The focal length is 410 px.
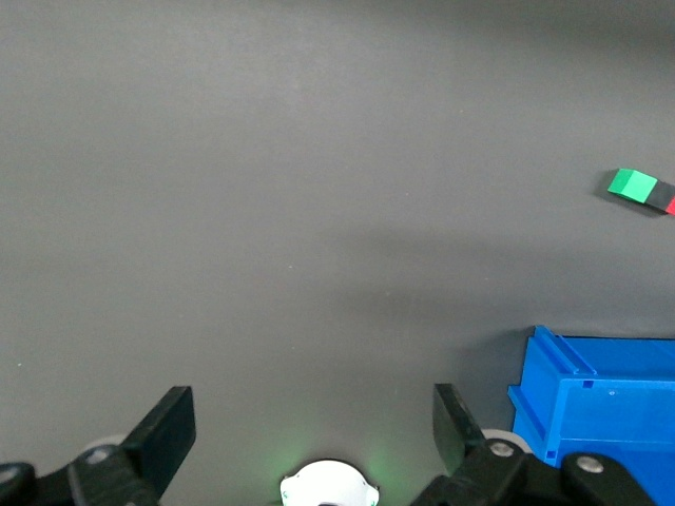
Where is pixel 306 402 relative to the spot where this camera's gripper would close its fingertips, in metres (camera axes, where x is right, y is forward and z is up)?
(-0.050, 0.556, -0.193)

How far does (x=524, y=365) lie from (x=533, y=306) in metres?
0.11

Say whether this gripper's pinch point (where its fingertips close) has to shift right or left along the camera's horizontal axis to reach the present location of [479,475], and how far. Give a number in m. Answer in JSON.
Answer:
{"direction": "right", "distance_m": 0.042}

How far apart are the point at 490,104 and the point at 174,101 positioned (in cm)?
44.4

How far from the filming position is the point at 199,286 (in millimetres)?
662

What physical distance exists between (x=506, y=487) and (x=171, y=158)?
2.030ft

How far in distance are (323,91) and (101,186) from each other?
0.36 metres

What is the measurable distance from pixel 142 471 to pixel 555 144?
62.3 cm

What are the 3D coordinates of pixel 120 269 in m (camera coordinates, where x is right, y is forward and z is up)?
(-0.357, 0.659, -0.019)

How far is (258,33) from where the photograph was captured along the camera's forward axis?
54.6 cm

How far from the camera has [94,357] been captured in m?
0.71

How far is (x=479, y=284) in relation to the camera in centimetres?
64.0

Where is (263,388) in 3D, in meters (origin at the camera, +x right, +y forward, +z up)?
(-0.136, 0.716, -0.230)

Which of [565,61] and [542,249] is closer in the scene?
[565,61]

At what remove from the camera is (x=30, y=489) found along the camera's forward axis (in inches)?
3.84

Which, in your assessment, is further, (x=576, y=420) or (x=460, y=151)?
(x=576, y=420)

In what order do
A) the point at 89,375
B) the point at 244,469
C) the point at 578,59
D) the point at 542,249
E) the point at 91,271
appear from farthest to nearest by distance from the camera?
the point at 244,469, the point at 89,375, the point at 91,271, the point at 542,249, the point at 578,59

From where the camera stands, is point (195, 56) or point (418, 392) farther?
point (418, 392)

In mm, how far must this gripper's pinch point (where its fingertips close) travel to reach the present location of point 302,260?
483

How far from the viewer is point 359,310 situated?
2.174 ft

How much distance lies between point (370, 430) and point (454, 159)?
0.49 metres

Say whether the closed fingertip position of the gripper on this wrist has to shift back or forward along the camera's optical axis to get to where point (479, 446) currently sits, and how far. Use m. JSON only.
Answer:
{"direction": "back", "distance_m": 0.056}

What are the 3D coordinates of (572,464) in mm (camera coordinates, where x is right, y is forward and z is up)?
(56, 97, -50)

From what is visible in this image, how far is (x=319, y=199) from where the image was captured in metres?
0.61

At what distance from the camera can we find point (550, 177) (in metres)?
0.59

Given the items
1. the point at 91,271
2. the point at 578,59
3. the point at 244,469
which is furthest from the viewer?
the point at 244,469

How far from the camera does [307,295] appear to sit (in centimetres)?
65.9
